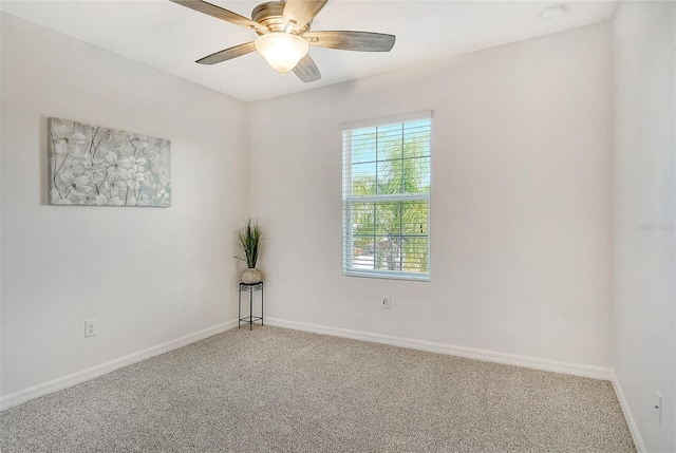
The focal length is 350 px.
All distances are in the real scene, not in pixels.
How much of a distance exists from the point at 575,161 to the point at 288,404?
2.51 meters

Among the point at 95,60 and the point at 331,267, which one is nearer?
the point at 95,60

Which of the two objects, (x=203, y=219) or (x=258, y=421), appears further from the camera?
(x=203, y=219)

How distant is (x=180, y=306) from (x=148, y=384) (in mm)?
893

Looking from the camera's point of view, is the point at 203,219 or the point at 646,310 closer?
the point at 646,310

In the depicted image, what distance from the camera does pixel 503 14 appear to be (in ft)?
7.52

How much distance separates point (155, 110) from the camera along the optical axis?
303cm

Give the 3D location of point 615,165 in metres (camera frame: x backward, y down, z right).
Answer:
(-2.29, -0.40, 1.79)

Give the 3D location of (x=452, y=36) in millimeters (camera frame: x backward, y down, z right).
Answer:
(-2559, -1373, 827)

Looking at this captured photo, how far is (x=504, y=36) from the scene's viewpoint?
101 inches

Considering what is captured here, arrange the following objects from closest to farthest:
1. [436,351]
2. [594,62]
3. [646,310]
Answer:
[646,310], [594,62], [436,351]

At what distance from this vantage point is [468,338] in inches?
112

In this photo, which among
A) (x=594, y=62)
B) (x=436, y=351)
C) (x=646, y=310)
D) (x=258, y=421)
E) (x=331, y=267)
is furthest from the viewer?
(x=331, y=267)

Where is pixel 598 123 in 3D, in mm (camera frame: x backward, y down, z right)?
(-2416, -706, 1775)

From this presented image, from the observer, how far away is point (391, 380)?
245cm

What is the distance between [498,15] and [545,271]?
1790 mm

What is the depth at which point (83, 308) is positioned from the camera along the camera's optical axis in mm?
2553

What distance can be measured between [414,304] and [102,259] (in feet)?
8.21

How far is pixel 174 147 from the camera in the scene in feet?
10.5

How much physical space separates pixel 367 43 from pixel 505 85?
1.36 meters

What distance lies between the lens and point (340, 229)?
345 cm

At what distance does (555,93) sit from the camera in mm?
2531

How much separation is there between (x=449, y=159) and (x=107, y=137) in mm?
2661
